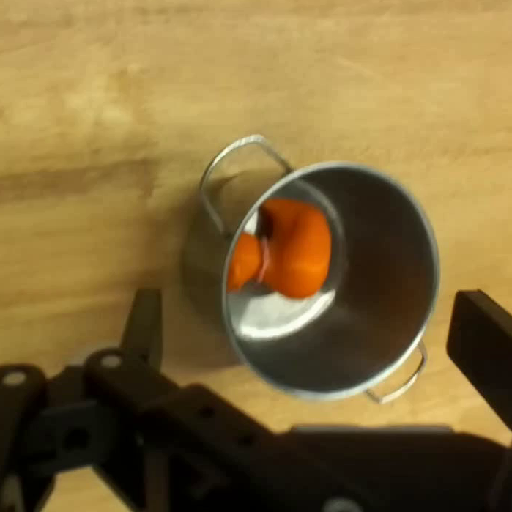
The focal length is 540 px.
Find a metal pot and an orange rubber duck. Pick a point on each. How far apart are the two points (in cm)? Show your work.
Metal pot: pixel (324, 342), depth ≈ 27.0 cm
Orange rubber duck: pixel (282, 260), depth ≈ 24.8 cm
Difference across the image ≈ 4.8 cm
Depth difference = 27.0 - 24.8 = 2.2 cm
Total distance = √(difference across the image² + depth difference²) = √(4.8² + 2.2²) = 5.3 cm
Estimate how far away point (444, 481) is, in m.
0.084
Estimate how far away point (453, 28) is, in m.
0.287
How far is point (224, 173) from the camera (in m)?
0.260
